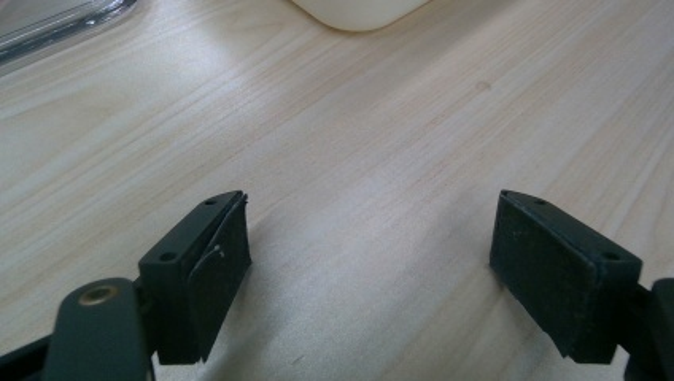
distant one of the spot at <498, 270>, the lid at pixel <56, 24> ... lid at pixel <56, 24>
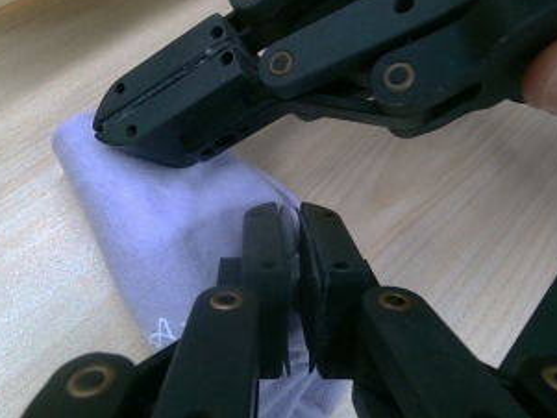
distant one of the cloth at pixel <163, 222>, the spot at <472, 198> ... spot at <472, 198>
